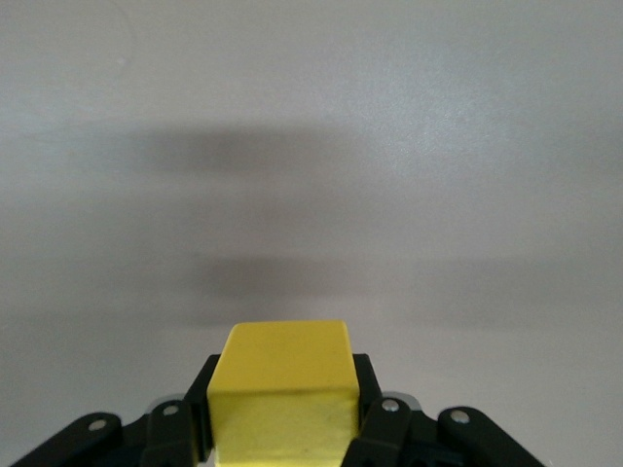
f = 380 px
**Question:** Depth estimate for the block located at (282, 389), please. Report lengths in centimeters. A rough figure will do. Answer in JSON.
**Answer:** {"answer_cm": 12}

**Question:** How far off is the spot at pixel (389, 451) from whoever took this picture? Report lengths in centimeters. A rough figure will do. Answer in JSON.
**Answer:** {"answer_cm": 9}

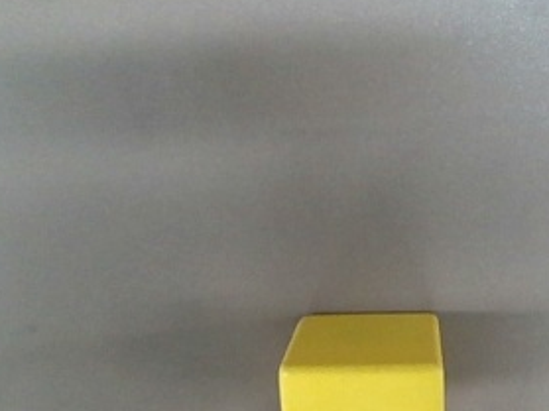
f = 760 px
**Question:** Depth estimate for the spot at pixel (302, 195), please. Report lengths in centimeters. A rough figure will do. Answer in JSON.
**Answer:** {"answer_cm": 27}

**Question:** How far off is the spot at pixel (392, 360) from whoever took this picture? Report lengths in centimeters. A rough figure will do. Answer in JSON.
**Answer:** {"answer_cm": 23}

